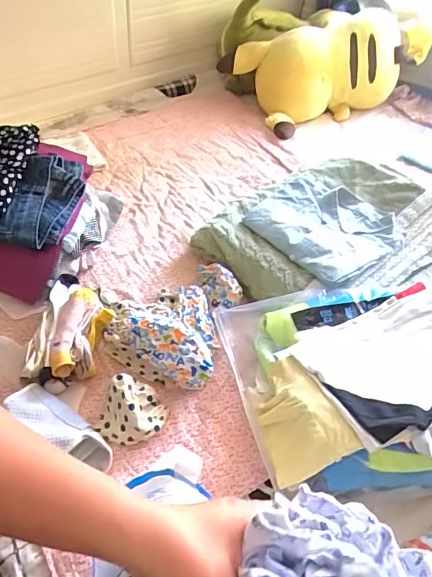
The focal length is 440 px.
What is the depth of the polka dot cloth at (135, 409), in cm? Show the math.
Edge pixels: (142, 382), (119, 445)
Actual span ≈ 11.5 cm
Apparent span = sqrt((142 - 119)^2 + (445 - 382)^2) = 67 px
Distance = focal length * actual span / apparent span = 440 * 11.5 / 67 = 75.5 cm
